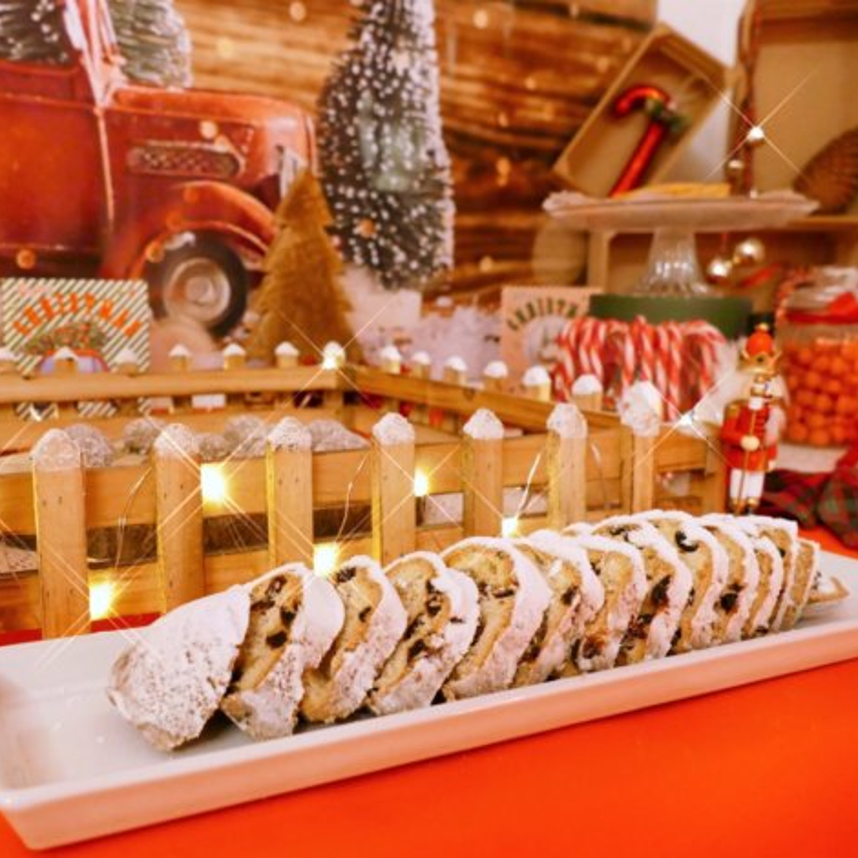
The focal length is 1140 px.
From this vantage point, how far off is the glass cake stand at <674, 229>? Reply in plain English.
=> The camera is 119.0 centimeters from the glass cake stand at <674, 229>.
Ranking the sliced stollen at <282, 648> and the wooden box crate at <627, 132> by distance from the camera, which comes out farther? Reply in plain English.
=> That would be the wooden box crate.
Find the distance between the striped candy cane bundle at <641, 356> and the camera. Reply in plain English.
=> Roughly 102.9 centimeters.
